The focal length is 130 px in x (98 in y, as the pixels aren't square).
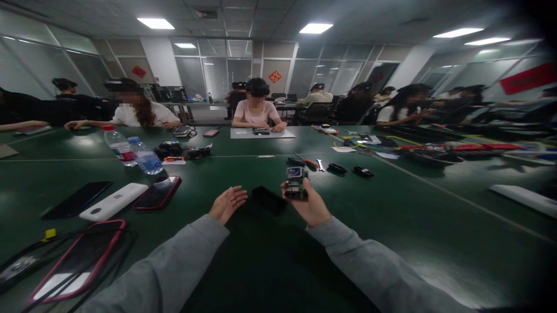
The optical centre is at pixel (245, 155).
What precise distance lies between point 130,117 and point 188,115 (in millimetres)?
3390

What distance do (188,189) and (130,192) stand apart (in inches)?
6.68

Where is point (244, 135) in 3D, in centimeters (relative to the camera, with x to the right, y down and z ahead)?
(-0.9, -19.6, 99.0)

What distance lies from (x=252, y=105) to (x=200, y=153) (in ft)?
2.844

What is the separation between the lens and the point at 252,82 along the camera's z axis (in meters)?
1.105

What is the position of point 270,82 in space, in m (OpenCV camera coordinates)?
(0.946, -3.763, 5.241)

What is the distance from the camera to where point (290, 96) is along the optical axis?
4.940 meters

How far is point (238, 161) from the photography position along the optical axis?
68.3 cm

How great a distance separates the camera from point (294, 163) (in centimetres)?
62.4

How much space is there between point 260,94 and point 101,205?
122.2cm

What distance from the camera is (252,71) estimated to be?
5201 millimetres

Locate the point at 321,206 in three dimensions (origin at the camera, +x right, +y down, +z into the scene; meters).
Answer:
(0.153, 0.137, 0.273)

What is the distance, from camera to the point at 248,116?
4.457 feet

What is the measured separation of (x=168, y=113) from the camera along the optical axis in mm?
1408

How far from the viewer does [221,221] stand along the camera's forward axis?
317mm

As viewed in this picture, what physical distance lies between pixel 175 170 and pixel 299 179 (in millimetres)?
528

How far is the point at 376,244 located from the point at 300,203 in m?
0.147

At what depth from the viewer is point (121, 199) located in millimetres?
403
